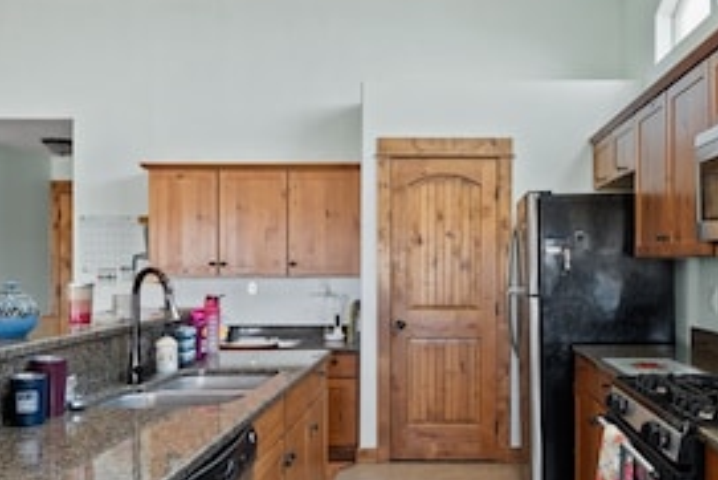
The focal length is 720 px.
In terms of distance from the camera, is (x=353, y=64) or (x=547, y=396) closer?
(x=547, y=396)

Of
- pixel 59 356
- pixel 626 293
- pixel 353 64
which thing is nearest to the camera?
pixel 59 356

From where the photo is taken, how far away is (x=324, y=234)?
5.23 m

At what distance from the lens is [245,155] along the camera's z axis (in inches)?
221

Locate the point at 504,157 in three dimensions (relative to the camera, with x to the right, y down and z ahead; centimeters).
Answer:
(100, -54, 477)

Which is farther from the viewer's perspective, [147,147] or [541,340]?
[147,147]

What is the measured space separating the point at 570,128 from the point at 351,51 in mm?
1795

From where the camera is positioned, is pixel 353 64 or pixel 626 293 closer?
pixel 626 293

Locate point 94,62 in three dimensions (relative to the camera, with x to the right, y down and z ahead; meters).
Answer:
(-1.97, -1.33, 5.86)

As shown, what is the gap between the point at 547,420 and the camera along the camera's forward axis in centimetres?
378

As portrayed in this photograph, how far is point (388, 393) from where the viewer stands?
15.6 feet

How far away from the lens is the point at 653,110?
10.8 feet

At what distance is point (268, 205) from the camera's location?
5273 mm

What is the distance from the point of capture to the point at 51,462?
172 centimetres

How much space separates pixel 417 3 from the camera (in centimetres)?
549

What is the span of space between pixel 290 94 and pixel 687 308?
332 centimetres

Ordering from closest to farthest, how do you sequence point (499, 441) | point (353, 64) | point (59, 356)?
point (59, 356)
point (499, 441)
point (353, 64)

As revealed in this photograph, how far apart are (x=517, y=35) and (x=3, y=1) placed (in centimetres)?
392

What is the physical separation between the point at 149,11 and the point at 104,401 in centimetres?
401

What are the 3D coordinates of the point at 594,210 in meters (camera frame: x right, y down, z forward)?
(1.31, -0.16, 3.81)

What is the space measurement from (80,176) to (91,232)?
0.42m

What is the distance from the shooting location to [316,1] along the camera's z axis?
5607mm

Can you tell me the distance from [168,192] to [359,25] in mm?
1874
